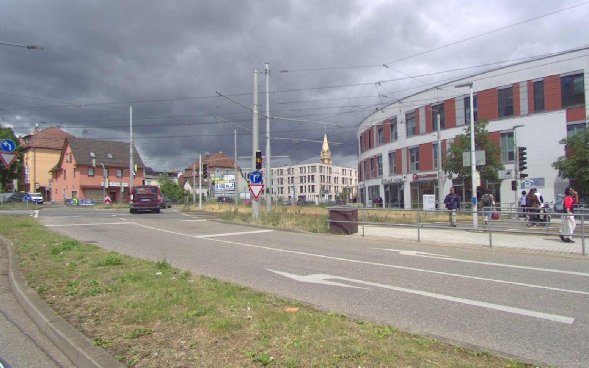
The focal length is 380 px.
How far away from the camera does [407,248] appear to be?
9.84 metres

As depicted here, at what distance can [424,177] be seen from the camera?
40472 millimetres

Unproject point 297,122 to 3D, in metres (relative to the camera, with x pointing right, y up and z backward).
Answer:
(0.28, 4.55, -28.85)

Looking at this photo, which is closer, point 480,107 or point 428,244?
point 428,244

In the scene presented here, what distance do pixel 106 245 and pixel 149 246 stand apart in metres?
1.22

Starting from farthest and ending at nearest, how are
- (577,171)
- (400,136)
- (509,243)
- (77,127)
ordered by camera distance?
(400,136) → (577,171) → (77,127) → (509,243)

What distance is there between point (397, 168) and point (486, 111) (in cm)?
1223

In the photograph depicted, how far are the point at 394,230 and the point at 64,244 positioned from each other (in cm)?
1029

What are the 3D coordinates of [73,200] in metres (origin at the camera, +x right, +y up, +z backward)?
(-32.99, -2.37, -57.74)

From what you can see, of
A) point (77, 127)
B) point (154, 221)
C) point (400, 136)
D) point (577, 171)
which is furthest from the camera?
point (400, 136)

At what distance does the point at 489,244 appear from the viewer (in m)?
9.88

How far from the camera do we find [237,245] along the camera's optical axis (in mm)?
10455

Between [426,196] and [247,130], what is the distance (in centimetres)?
1304

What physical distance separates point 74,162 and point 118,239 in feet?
189

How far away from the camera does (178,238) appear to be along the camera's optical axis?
39.8 ft

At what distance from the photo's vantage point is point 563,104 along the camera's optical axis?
30.5m

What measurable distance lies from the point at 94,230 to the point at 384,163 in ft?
125

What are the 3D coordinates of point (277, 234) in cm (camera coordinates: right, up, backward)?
(-57, -172, -1329)

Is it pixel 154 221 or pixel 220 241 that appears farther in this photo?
pixel 154 221

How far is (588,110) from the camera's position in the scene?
96.3ft

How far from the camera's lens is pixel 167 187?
238ft

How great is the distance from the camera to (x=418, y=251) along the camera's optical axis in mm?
9136

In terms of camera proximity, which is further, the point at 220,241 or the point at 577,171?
the point at 577,171
